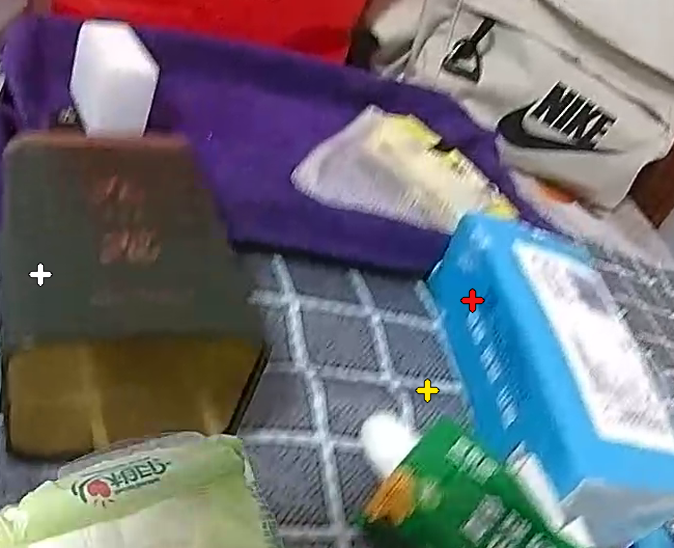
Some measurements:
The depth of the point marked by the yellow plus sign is 29.5 cm.
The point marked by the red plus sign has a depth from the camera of 30.9 cm.
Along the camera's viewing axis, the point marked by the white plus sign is 17.5 cm out.
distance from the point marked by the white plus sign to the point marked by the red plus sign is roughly 20.3 cm
